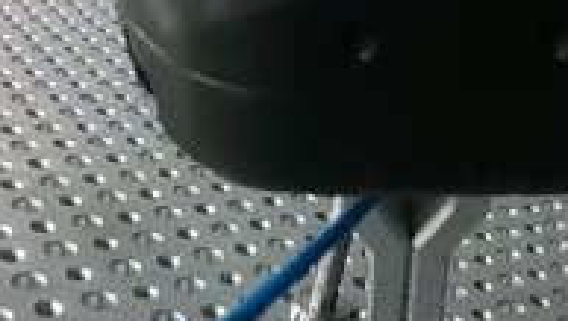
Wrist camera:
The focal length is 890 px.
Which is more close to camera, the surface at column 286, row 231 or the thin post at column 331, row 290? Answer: thin post at column 331, row 290
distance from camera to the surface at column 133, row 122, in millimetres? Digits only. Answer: 371
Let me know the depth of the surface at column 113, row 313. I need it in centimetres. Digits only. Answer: 24.5
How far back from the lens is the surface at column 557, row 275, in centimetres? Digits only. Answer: 31.9
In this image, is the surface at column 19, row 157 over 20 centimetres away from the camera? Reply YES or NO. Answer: YES.
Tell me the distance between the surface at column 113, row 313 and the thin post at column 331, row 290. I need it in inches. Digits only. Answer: 2.4
